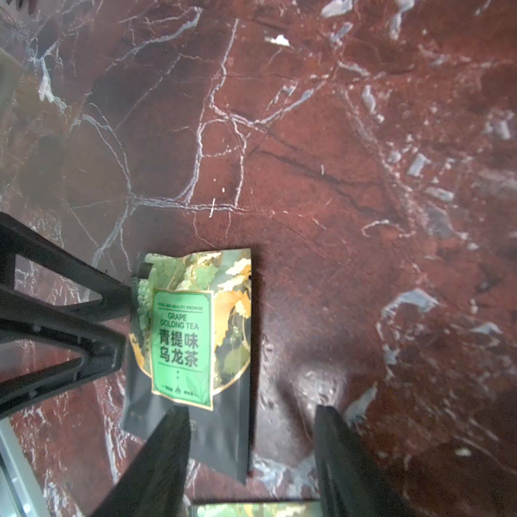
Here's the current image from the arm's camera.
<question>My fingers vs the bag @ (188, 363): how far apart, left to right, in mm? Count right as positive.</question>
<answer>-29</answer>
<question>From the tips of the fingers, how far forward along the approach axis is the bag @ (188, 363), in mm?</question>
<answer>39</answer>
